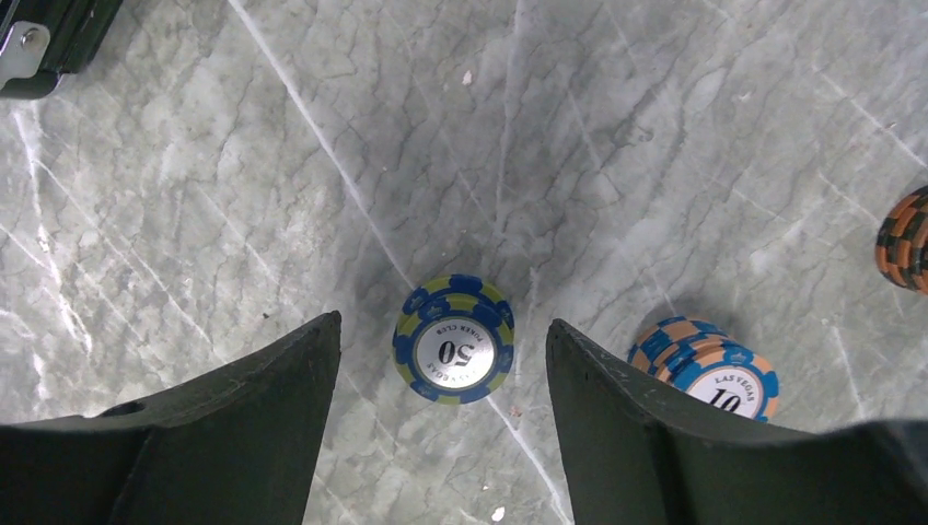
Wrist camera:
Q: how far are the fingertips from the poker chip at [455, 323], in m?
0.006

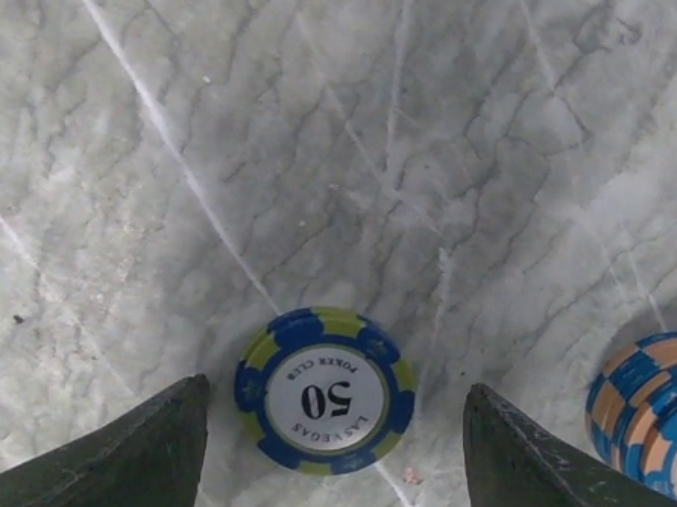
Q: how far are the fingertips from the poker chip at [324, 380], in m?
0.004

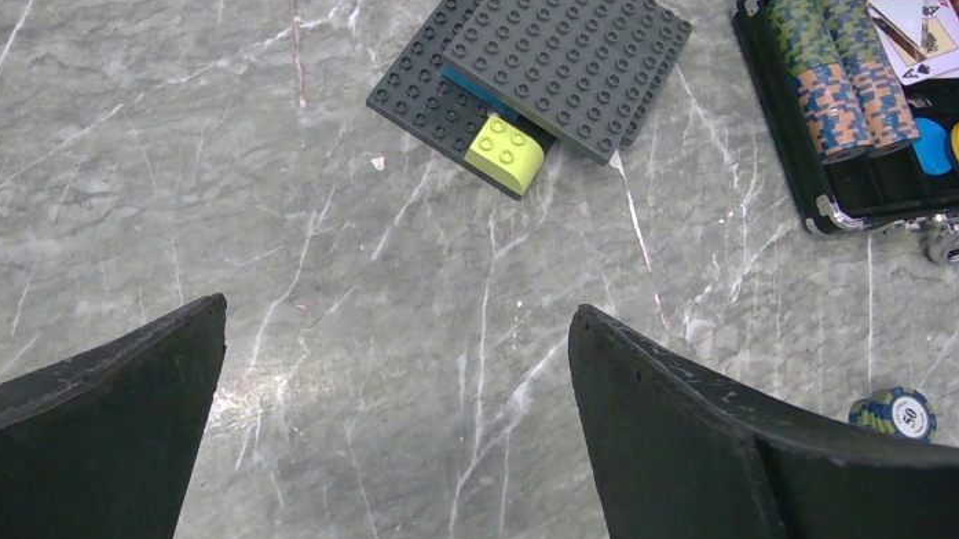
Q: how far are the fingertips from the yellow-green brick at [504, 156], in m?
0.265

